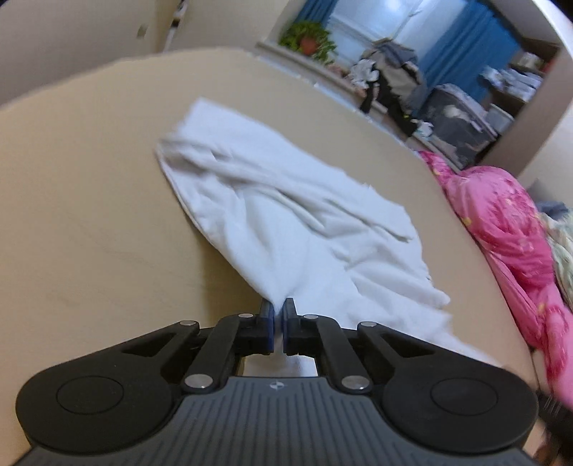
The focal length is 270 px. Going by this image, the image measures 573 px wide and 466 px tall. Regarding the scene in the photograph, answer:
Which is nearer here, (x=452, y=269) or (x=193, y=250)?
(x=193, y=250)

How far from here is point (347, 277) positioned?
26.0 centimetres

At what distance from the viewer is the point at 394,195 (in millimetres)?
625

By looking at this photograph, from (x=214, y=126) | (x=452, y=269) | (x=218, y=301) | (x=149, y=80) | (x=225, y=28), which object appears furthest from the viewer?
(x=225, y=28)

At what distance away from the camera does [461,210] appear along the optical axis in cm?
91.3

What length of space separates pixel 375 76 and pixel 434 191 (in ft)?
3.633

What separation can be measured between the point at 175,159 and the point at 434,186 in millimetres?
1066

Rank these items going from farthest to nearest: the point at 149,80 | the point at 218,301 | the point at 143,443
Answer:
the point at 149,80 → the point at 218,301 → the point at 143,443

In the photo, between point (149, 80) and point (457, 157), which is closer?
point (149, 80)

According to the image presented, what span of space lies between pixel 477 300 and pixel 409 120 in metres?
1.527

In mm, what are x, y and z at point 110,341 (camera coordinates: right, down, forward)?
(-125, 76, 157)

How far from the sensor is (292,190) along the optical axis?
30.8cm

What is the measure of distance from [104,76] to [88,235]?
0.427 metres

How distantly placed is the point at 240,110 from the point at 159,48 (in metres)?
1.583

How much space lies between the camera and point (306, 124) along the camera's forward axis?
64.9cm

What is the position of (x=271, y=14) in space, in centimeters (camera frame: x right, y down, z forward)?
(-5.9, -146.7, 129.3)

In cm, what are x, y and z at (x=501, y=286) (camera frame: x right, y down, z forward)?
(81.0, 17.5, 71.5)

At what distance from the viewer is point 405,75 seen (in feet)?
5.182

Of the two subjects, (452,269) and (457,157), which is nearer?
(452,269)

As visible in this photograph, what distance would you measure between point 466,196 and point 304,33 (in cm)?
163.3

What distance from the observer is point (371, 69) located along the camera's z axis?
150.8 cm

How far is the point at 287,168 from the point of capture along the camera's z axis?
1.160 ft

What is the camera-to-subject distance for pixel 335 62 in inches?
69.98
